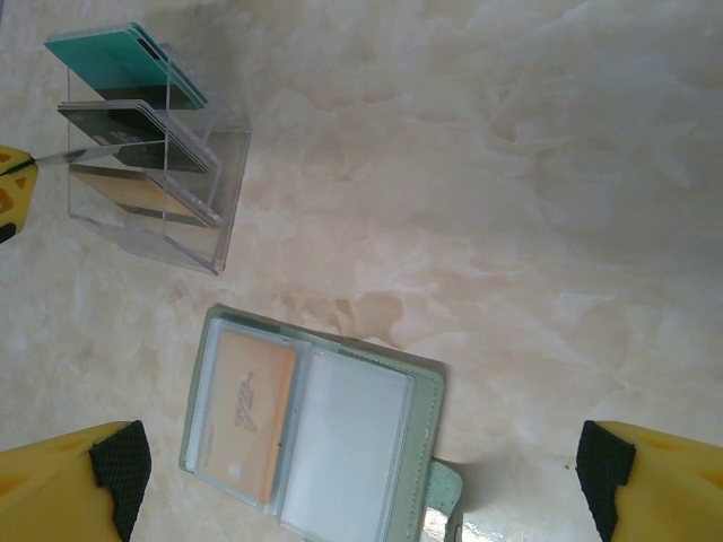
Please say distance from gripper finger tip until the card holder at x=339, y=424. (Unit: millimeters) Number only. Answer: 138
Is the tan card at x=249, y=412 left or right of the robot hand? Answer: left
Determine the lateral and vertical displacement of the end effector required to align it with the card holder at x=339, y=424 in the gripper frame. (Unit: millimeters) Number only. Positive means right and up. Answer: (-11, -93)
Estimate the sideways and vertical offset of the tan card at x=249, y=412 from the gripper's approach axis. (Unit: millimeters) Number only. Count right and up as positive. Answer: (-63, -105)
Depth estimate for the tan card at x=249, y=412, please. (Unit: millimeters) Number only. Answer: 249
